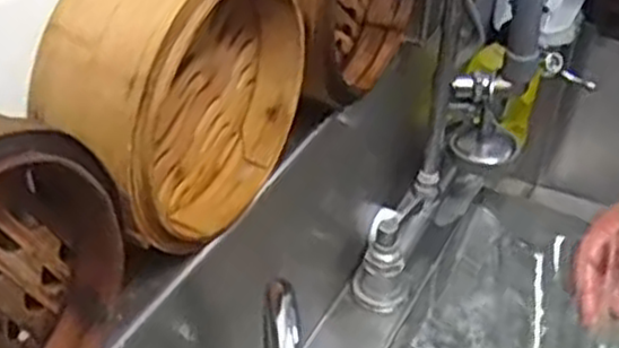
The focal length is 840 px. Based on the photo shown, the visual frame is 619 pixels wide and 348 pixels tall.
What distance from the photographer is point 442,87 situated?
30.07 inches

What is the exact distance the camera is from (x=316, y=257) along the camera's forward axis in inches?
29.93

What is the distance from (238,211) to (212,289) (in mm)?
243

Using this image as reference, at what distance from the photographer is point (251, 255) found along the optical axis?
73.4 cm

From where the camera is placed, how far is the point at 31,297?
1.295 feet

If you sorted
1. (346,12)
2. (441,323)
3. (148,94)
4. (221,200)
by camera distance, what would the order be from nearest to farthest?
1. (148,94)
2. (221,200)
3. (346,12)
4. (441,323)

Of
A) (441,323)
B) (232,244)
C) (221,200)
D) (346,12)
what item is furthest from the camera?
(441,323)

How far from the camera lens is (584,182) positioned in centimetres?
142.0

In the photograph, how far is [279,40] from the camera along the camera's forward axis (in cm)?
50.8

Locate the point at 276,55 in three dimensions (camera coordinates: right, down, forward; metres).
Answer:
(-0.020, -0.073, 0.515)

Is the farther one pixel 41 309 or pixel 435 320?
pixel 435 320

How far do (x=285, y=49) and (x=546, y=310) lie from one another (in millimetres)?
287

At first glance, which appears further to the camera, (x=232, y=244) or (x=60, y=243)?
(x=232, y=244)

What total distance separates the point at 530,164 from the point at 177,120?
1065mm

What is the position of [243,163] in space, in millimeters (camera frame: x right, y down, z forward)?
(-41, -7, 526)

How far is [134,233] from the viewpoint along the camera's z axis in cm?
42.2

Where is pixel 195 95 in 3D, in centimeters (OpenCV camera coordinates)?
(-6.4, -4.4, 47.4)

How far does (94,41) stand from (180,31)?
4.1 centimetres

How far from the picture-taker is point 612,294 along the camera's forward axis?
1.878 feet

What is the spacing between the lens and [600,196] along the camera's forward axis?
143.0 cm

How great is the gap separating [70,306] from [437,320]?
48.7 centimetres

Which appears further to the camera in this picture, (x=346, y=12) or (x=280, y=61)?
(x=346, y=12)

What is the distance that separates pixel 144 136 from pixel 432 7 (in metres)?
0.35
